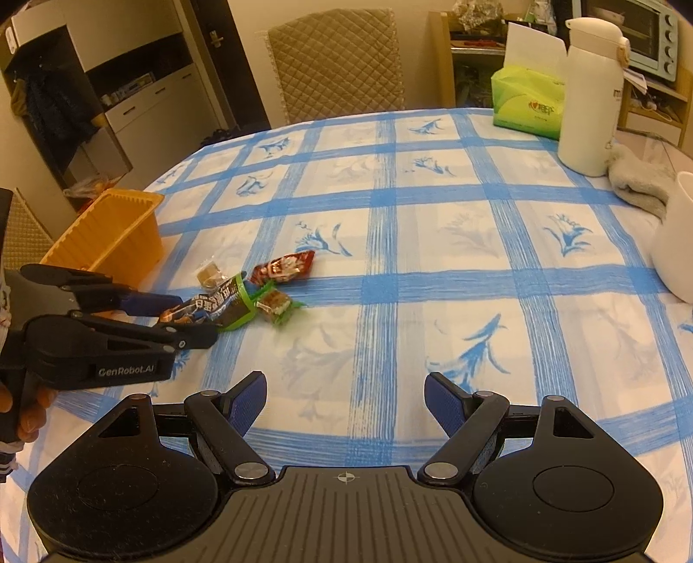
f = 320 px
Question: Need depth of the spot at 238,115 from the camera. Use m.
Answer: 2.708 m

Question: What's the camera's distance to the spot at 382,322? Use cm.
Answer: 21.1 cm

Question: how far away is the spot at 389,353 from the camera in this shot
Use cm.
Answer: 19.6 cm

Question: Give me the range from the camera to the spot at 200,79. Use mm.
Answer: 2233 mm

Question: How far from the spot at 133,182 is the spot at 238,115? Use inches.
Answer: 56.2 in

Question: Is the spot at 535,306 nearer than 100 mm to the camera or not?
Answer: no

